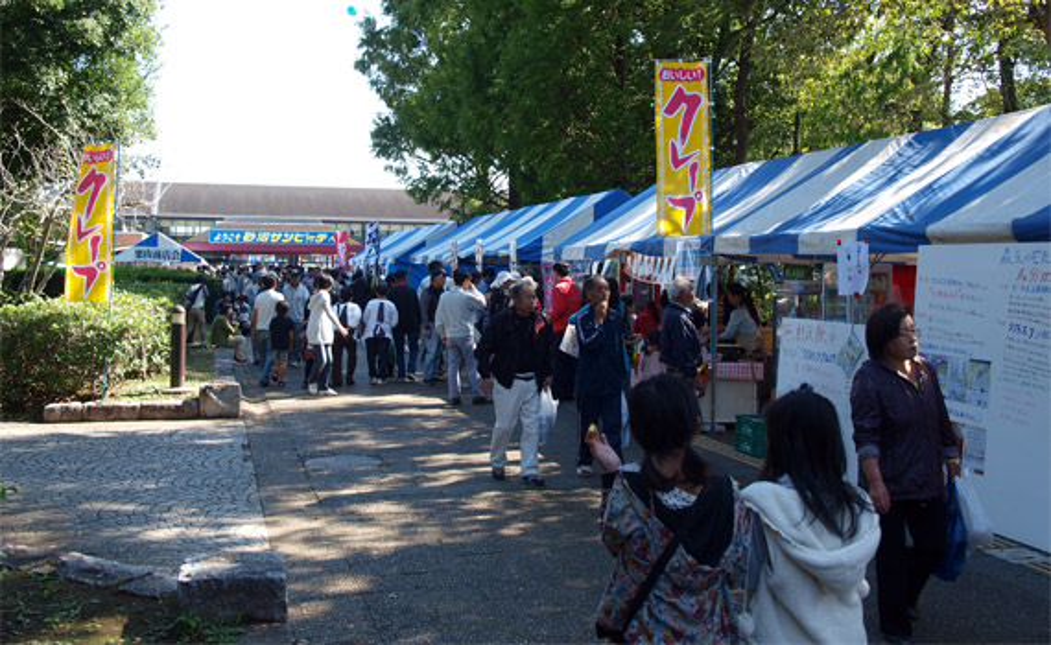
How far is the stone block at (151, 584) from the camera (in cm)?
527.3
